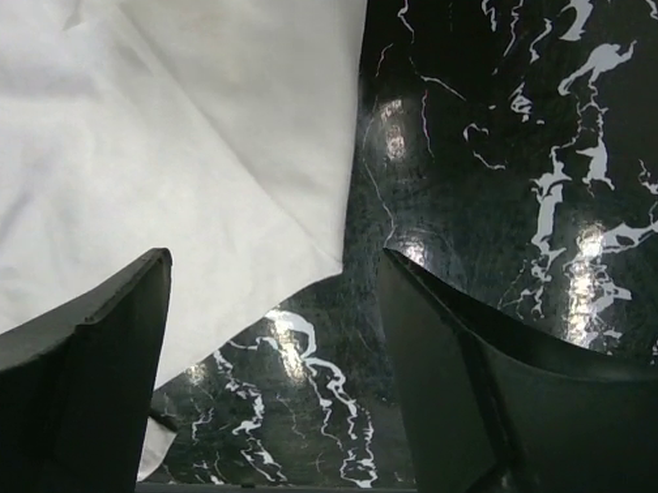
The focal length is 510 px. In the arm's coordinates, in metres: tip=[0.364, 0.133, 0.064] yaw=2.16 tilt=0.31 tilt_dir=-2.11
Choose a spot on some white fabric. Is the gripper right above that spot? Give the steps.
White fabric: at (182, 120)
Going straight down, the gripper lands at: (293, 165)
Gap right in the image ~ -0.042 m
Gap up in the image ~ 0.017 m
Image right, in the arm's axes = (cos(yaw), sin(yaw)) = (cos(2.16), sin(2.16)) = (-0.556, 0.831)
Image up, in the arm's axes = (-sin(yaw), cos(yaw)) = (-0.831, -0.556)
Move = gap right * image right + gap up * image up = -0.042 * (-0.556, 0.831) + 0.017 * (-0.831, -0.556) = (0.009, -0.044) m
Target = tip + move = (0.364, 0.133) + (0.009, -0.044) = (0.373, 0.089) m
Length of the move = sqrt(0.009**2 + (-0.044)**2) = 0.045 m
Lined up (within 0.02 m)? 0.045 >= 0.02, so no
